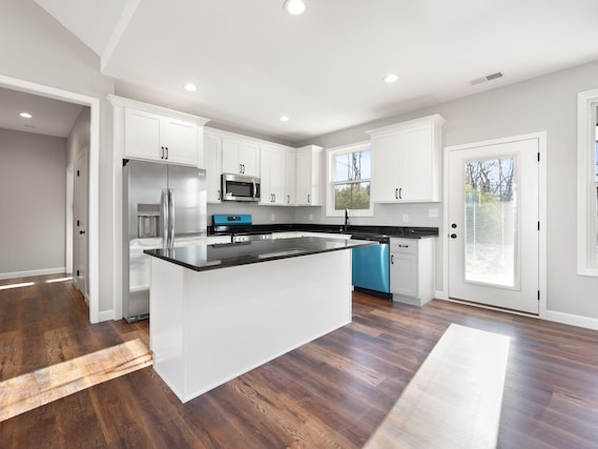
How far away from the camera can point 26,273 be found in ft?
17.7

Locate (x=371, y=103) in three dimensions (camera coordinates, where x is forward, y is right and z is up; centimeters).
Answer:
(408, 99, 166)

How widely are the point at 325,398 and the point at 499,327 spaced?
7.43ft

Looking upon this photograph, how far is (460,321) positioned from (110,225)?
4.02 metres

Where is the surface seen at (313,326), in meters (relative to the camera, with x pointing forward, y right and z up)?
(2.73, 0.13, -0.95)

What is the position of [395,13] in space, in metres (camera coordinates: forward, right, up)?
(2.28, 0.74, 1.62)

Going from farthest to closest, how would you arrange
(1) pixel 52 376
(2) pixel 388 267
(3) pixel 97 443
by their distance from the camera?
(2) pixel 388 267 → (1) pixel 52 376 → (3) pixel 97 443

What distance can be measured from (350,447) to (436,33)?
3.07 m

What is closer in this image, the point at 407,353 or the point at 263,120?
the point at 407,353

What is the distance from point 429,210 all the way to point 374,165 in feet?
3.34

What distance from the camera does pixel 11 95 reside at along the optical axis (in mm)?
3718

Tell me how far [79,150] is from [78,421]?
419cm

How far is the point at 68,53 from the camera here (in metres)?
2.92

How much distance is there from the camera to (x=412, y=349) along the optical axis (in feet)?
8.42

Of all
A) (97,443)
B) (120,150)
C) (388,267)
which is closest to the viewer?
(97,443)

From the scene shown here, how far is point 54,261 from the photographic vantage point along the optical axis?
5720 mm

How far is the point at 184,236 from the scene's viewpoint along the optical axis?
11.5 feet

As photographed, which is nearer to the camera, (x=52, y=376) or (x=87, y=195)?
(x=52, y=376)

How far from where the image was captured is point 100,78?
3139 millimetres

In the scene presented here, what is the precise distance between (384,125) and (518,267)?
267cm

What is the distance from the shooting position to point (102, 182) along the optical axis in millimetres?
3162

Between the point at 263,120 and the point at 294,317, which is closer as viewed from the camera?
the point at 294,317

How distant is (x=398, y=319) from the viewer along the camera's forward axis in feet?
10.9
